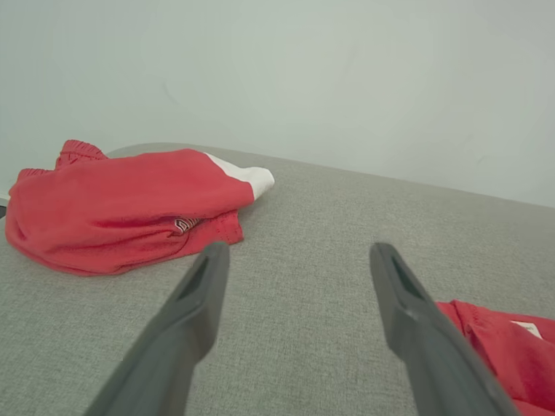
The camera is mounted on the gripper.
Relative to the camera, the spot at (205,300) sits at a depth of 9 centimetres.
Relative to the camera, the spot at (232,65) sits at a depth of 62 centimetres.
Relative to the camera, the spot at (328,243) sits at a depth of 31 centimetres.
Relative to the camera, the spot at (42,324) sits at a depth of 23 centimetres.
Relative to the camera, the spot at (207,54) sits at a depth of 62 centimetres.
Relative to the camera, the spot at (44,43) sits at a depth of 65 centimetres.
